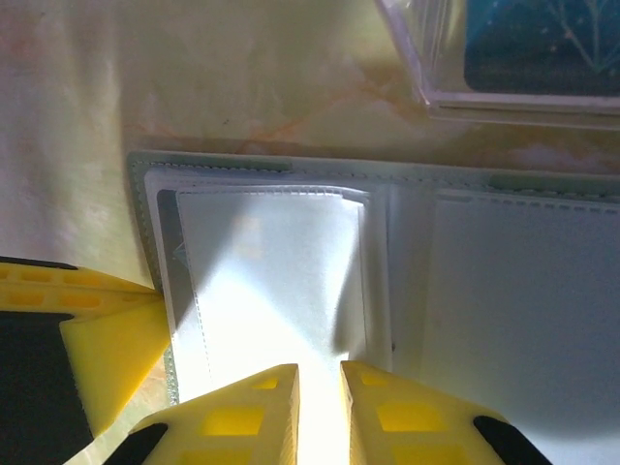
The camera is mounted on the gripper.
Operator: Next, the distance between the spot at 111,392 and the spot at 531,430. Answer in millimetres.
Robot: about 105 millimetres
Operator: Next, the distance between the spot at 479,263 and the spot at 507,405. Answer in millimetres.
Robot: about 34 millimetres
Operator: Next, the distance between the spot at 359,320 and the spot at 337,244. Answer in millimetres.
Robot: about 20 millimetres
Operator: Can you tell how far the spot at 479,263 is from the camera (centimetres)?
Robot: about 7.4 centimetres
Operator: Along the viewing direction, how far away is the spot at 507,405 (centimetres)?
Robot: about 8.2 centimetres
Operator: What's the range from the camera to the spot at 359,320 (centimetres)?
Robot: about 9.0 centimetres
